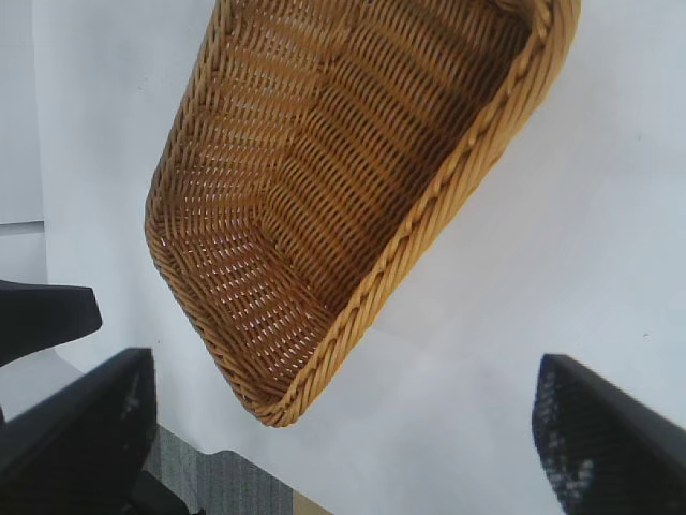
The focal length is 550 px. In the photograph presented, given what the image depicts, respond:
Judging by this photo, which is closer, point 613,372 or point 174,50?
point 613,372

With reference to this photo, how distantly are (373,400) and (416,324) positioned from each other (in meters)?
0.07

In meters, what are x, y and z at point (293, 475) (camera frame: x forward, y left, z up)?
(0.423, 0.041, -0.176)

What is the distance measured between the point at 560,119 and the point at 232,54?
0.597 ft

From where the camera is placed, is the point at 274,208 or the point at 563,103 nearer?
the point at 563,103

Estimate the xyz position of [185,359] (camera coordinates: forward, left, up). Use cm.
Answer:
(50.3, 14.6, -10.5)

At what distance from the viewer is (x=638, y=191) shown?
257mm

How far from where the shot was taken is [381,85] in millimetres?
337

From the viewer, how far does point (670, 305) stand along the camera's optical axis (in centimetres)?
25.1

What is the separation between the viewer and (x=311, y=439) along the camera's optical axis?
0.41m

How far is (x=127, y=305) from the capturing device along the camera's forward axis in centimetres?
56.2

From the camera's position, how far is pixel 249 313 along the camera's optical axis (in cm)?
35.7

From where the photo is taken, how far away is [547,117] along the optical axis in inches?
11.04

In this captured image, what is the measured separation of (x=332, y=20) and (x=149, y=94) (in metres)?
0.24

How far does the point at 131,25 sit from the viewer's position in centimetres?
52.0

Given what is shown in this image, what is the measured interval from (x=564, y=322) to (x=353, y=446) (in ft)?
0.57

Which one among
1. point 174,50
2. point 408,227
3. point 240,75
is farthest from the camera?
point 174,50

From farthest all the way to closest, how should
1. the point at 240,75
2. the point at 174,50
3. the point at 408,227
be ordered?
1. the point at 174,50
2. the point at 240,75
3. the point at 408,227

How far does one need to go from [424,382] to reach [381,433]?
0.05 meters

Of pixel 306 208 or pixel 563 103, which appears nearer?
pixel 563 103

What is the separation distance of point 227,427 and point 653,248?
359 mm

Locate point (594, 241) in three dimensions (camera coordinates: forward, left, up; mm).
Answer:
(270, -121, 2)

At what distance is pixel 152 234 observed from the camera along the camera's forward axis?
355 mm
